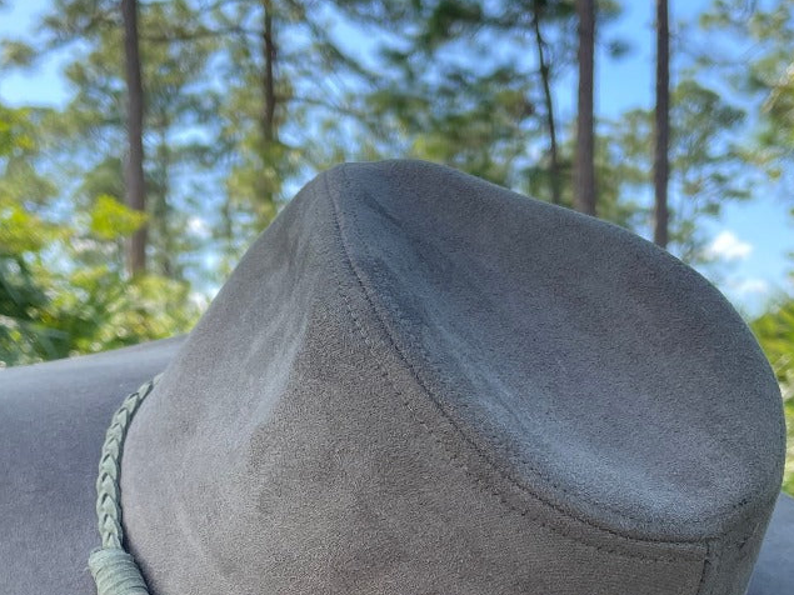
Find the depth of the hat crown. Use a full sentence. The hat crown has a depth from the camera of 50.7 cm.
